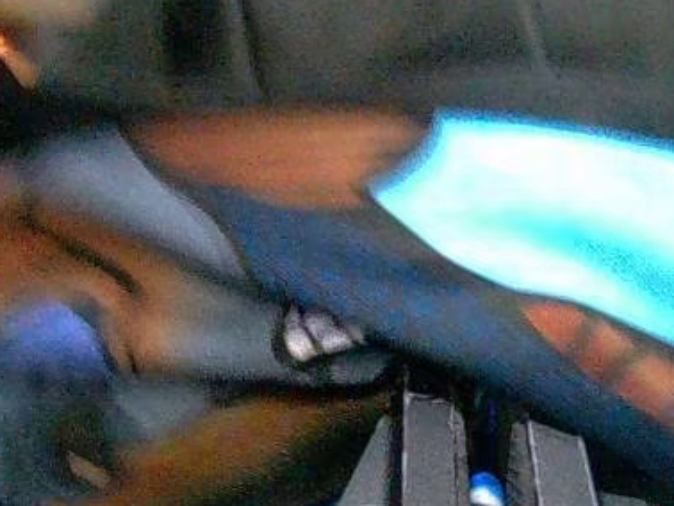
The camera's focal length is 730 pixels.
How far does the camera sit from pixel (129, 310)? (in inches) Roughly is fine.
Around 4 in.

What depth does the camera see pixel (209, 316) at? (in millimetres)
102 mm, roughly.

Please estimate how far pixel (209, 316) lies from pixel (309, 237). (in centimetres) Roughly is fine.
About 2 cm, straight-line.

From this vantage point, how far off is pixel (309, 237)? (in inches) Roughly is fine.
Depth: 4 in.

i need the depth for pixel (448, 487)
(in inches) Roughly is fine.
It's roughly 3 in from the lens.

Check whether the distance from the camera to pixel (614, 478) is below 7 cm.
No.

